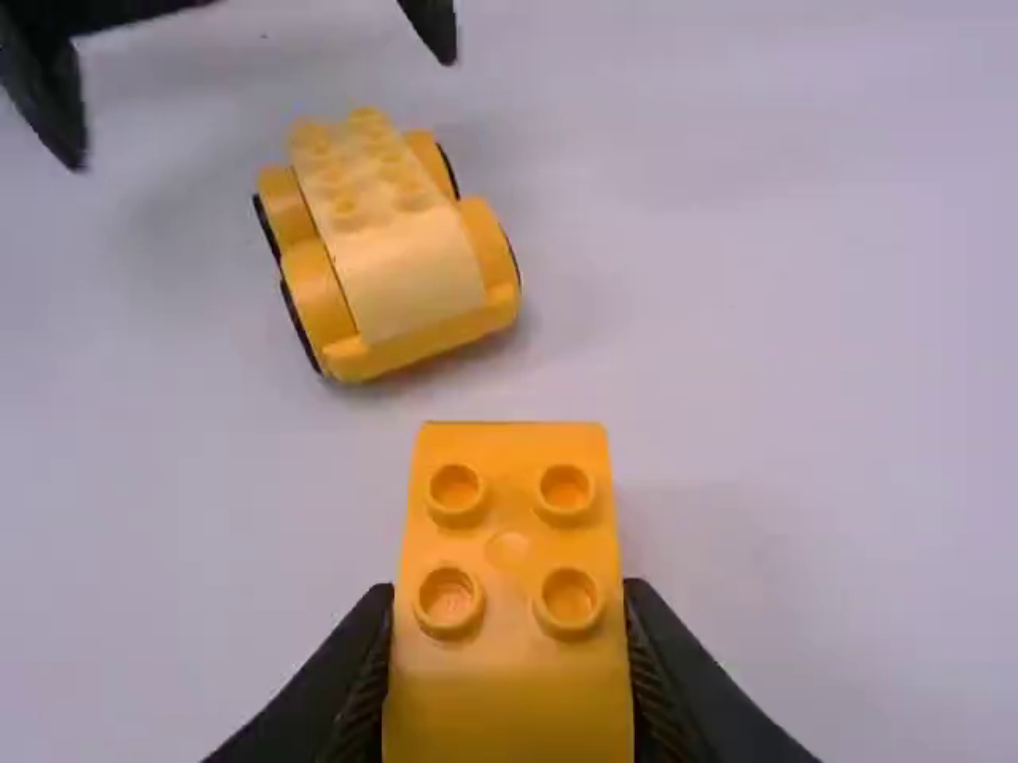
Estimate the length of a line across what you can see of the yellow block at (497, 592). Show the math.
True size ≈ 3.1 cm
Endpoints: (396, 592), (621, 592)
Size in the image = 621 - 396 = 225 px
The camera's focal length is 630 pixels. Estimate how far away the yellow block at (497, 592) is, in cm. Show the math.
Distance from the camera = focal length * true size / size in the image = 630 * 3.1 / 225 = 8.7 cm
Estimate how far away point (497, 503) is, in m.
0.093
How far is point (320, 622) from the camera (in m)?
0.128
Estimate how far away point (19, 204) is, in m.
0.259
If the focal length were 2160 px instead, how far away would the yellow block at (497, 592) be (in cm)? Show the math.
Distance from the camera = focal length * true size / size in the image = 2160 * 3.1 / 225 = 29.8 cm
